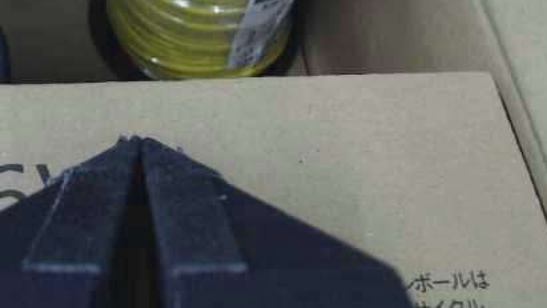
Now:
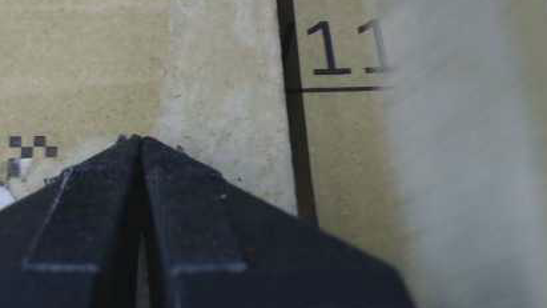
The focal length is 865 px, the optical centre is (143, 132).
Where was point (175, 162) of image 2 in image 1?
on the gripper
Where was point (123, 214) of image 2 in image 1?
on the gripper
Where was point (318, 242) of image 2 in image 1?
on the gripper
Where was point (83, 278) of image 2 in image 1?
on the gripper
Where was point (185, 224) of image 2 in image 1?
on the gripper
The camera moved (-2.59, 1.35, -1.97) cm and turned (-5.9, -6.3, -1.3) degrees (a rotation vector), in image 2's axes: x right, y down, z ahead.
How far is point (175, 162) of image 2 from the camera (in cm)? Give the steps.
Same point in image 1: it moves with the camera, so can't triangulate
Estimated depth ≈ 14.3 cm
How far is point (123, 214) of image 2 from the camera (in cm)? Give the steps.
Same point in image 1: it moves with the camera, so can't triangulate
Estimated depth ≈ 12.3 cm
